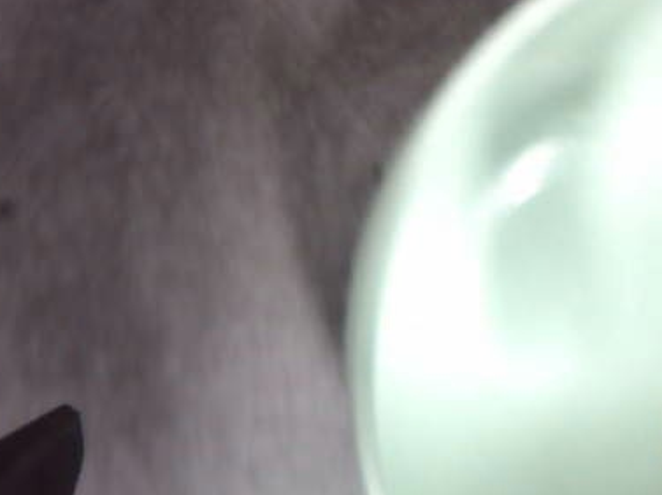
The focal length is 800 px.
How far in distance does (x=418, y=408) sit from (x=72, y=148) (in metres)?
0.086

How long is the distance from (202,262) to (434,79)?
2.49 inches

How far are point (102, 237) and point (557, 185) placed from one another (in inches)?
3.87

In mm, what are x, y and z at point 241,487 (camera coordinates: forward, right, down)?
(169, -18, 50)

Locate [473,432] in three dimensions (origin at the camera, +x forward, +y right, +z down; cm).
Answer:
(17.3, 3.1, 4.0)

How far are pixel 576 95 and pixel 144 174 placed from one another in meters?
0.091

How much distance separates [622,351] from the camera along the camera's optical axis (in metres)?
0.186

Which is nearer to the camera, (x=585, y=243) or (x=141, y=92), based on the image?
(x=141, y=92)

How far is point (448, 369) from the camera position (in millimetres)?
172

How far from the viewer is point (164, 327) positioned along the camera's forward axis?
163 mm

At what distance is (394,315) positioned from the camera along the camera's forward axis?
164 millimetres

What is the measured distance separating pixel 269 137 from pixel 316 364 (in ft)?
0.160

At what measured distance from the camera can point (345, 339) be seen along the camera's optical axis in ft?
0.562

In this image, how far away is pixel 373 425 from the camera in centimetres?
12.4

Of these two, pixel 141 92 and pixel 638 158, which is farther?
pixel 638 158

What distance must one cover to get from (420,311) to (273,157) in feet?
0.147

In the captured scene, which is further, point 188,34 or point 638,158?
point 638,158

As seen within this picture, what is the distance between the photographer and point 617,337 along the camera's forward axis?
0.185m

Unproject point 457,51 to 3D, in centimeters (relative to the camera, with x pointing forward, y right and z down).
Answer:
(17.3, 2.8, -4.3)

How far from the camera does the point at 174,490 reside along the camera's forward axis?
16.5 cm

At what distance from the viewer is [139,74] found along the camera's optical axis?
0.158 meters
